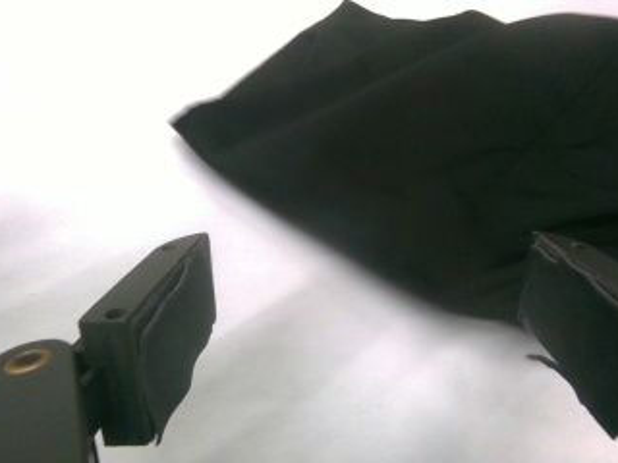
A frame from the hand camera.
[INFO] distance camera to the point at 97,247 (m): 0.142
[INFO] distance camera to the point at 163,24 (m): 0.205
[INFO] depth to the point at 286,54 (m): 0.197
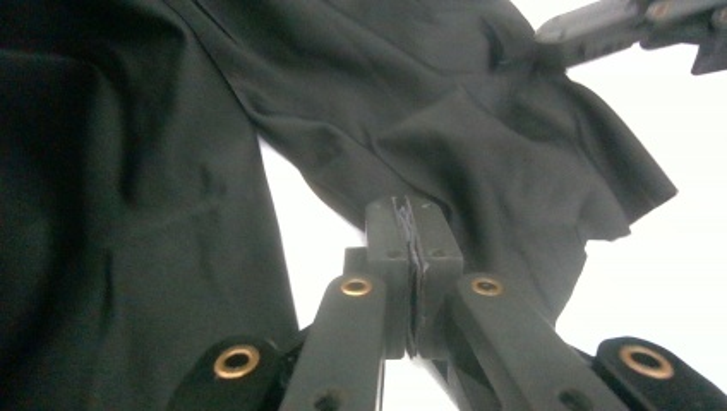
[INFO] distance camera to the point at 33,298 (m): 0.091
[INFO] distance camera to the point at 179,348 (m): 0.093
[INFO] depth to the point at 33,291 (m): 0.091
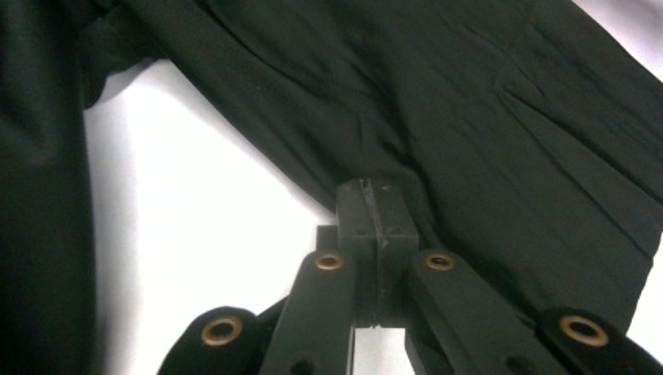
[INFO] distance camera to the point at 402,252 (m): 0.080
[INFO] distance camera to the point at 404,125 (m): 0.152
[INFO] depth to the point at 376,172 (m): 0.133
